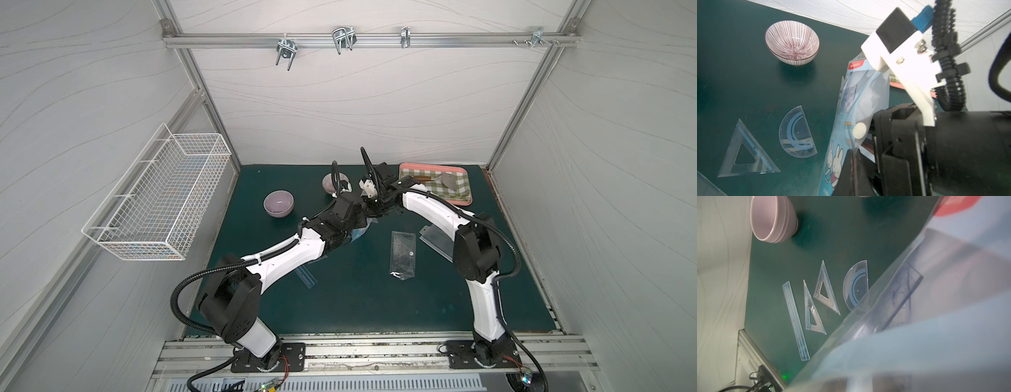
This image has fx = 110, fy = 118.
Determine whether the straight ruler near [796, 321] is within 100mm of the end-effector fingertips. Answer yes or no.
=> no
